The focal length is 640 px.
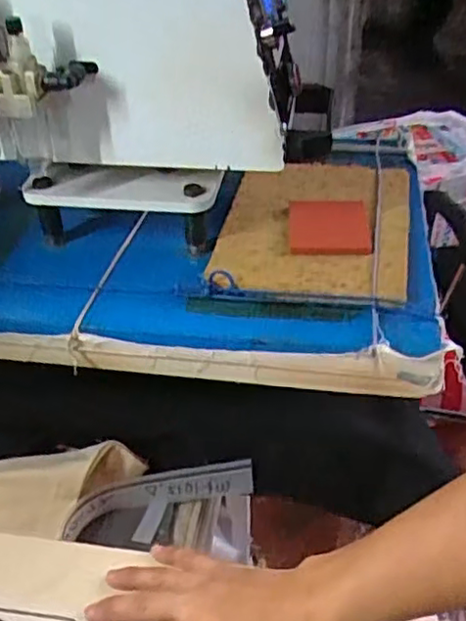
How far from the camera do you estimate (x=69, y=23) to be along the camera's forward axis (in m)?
0.515

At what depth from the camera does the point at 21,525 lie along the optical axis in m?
0.610

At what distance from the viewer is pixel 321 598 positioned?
1.360ft

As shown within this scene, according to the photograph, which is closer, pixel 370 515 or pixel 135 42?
pixel 135 42

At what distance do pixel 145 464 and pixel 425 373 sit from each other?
0.996 ft

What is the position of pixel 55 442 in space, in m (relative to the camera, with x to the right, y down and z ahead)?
(-0.199, 0.148, 0.704)

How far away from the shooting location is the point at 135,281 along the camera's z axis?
1.993 feet

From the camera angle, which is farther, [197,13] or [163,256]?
[163,256]

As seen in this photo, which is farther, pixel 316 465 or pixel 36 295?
pixel 316 465

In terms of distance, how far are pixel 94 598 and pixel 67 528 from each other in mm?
149

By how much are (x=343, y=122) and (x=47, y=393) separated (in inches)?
54.53

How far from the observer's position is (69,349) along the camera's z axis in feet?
1.881

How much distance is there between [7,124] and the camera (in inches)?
21.37

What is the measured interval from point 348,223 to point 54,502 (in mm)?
414

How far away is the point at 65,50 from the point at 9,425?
398 millimetres

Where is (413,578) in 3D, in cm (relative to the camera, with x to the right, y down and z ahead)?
(11.2, 16.7, 39.7)

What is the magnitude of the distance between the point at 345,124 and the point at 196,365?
55.16 inches

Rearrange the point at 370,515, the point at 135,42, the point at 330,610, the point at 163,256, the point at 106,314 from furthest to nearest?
the point at 370,515
the point at 163,256
the point at 106,314
the point at 135,42
the point at 330,610

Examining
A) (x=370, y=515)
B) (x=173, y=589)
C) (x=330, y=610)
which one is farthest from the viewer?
(x=370, y=515)

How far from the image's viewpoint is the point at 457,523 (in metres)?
0.398

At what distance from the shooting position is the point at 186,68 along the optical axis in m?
0.536

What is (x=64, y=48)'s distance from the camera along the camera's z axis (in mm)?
533

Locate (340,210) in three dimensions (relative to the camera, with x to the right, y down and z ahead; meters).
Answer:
(0.114, -0.106, 0.692)
